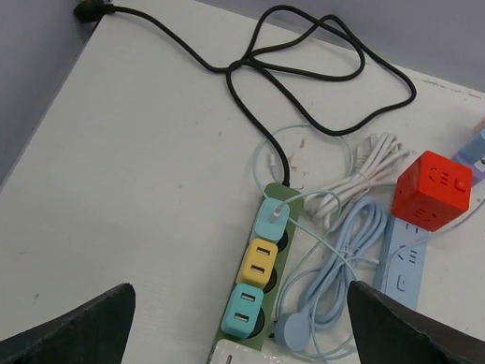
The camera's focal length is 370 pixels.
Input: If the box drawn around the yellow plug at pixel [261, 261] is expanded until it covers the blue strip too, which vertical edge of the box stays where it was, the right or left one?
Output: Left
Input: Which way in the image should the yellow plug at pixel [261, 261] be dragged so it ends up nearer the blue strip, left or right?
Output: Right
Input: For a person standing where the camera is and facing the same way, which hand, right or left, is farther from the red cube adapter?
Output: Left
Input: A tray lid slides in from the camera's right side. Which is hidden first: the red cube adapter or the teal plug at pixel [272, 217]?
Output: The red cube adapter
